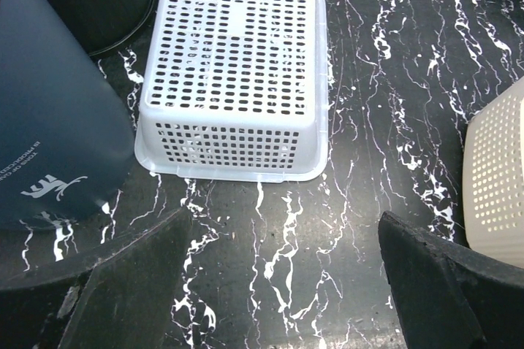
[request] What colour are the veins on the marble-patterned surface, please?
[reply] The veins are white.
[request] Please find the distance between the dark blue bin near (50, 123) and the gripper's fingertips. Answer in cm. Roughly is fine.
[reply] 23
[request] Must the end effector translate rightward to align with the cream basket near (509, 182)?
[reply] Yes.
[request] What distance separates the white basket near (240, 71) from the camera? Answer in cm. Roughly is fine.
[reply] 36
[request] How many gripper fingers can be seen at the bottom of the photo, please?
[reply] Two gripper fingers
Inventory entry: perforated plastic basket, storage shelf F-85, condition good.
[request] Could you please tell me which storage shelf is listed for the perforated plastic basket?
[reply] The listed storage shelf is F-85.
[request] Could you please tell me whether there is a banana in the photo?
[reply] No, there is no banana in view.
